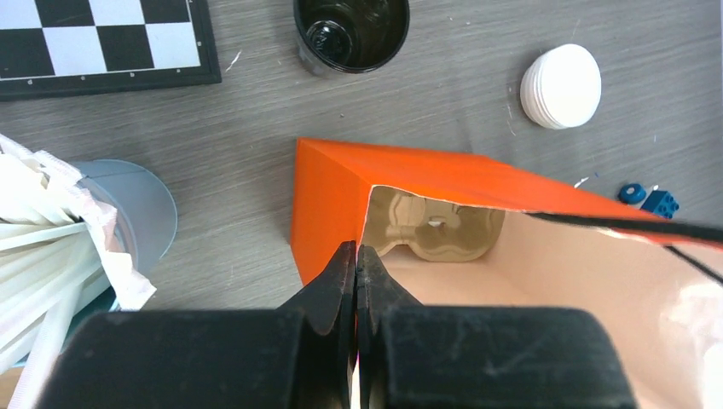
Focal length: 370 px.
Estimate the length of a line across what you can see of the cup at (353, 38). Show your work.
Actual size: about 8.3 cm
Opposite edges: (297, 38), (405, 38)
Size in the image = 405 - 297 = 108 px
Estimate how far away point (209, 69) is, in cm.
31.9
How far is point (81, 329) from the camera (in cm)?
3.4
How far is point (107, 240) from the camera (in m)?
0.14
